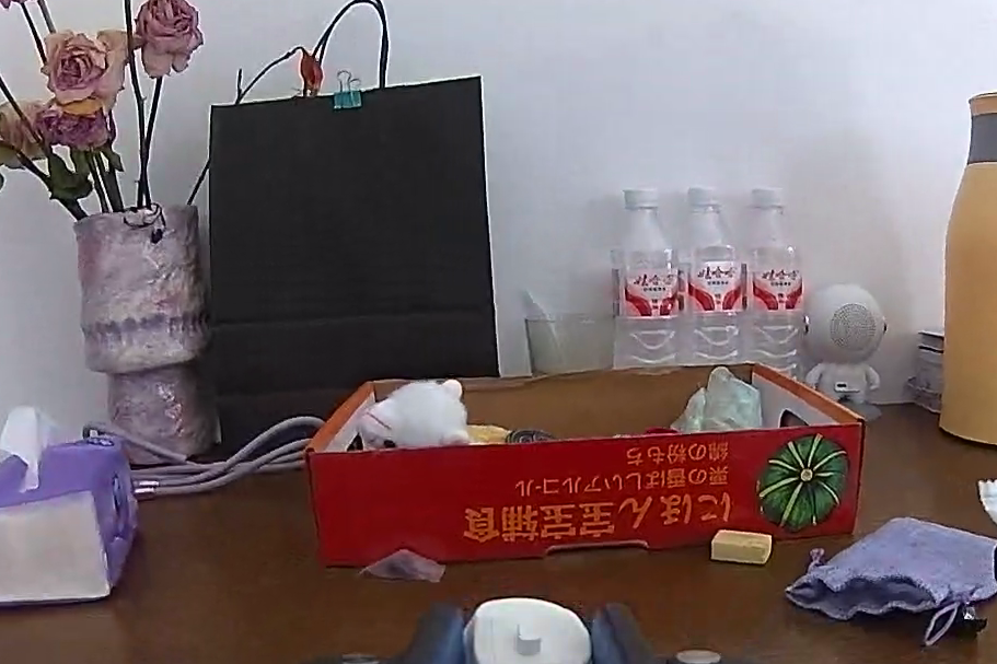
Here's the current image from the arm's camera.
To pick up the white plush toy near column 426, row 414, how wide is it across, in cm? 3.7 cm
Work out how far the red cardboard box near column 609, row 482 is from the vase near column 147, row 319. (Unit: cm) 46.0 cm
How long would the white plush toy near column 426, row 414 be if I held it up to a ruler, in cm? 5.9 cm
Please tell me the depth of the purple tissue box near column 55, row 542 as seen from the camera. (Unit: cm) 39.7 cm
